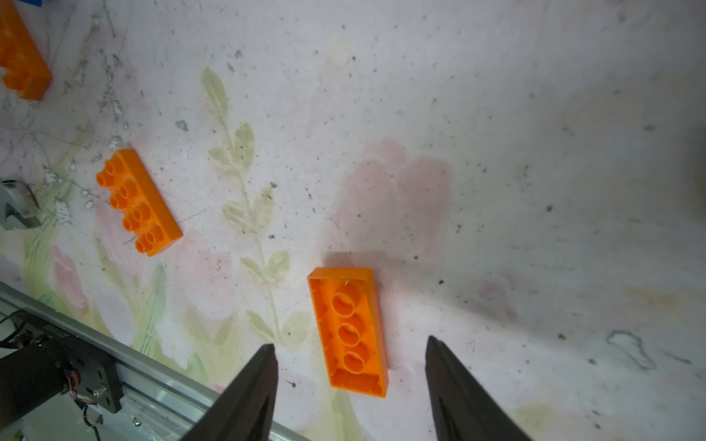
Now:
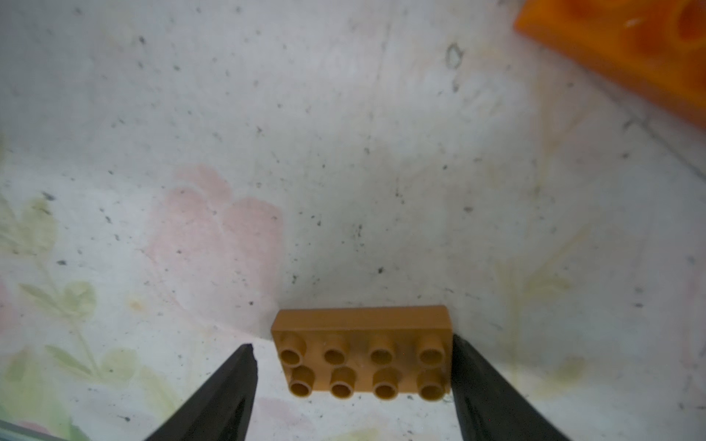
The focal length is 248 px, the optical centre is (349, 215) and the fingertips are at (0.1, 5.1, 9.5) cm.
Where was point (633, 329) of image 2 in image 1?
out of view
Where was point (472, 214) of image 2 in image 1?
[653, 132]
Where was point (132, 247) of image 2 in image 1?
[323, 217]
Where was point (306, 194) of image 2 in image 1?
[473, 145]
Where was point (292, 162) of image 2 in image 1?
[461, 120]
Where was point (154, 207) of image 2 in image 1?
[345, 180]
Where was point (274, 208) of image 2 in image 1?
[443, 163]
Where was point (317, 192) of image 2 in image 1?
[484, 141]
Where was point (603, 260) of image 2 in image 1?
out of view
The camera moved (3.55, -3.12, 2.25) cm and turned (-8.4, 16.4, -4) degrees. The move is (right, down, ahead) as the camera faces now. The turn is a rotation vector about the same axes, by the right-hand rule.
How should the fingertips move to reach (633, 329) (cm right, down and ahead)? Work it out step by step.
Match in image 1: out of view, so can't triangulate
Estimated depth ≈ 8.4 cm
Right of the camera ≈ 9.7 cm
Down from the camera ≈ 3.6 cm
Offset = (right, down, depth) − fingertips = (9.7, 3.6, 8.4) − (0.1, 5.1, 9.5) = (9.6, -1.5, -1.1) cm
Would closing now pinch that exact spot? no
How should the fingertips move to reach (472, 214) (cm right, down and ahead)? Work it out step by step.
Match in image 1: (653, 132)
Lens distortion: small
With the camera's turn undone = (653, 132) rotated by (8.4, -16.4, 4) degrees = (532, 131)
Shift in y = 131 − 214 = -83 px
Pixels from centre = 131 − 215 = -84 px
Depth = (focal length × move down − pixels from centre × move ahead) ÷ shift = (248 × (-3.12) − (-84) × 2.25) ÷ (-83) = (-773.76 − (-189)) ÷ (-83) = -584.76 ÷ (-83) = 7.0 cm
Right of the camera = (x − centre x) × depth ÷ focal length = (472 − 349) × 7.0 ÷ 248 = 3.5 cm
Down from the camera = (y − centre y) × depth ÷ focal length = (214 − 215) × 7.0 ÷ 248 = 0.0 cm
Offset = (right, down, depth) − fingertips = (3.5, 0.0, 7.0) − (0.1, 5.1, 9.5) = (3.4, -5.1, -2.5) cm
Would closing now pinch that exact spot? no
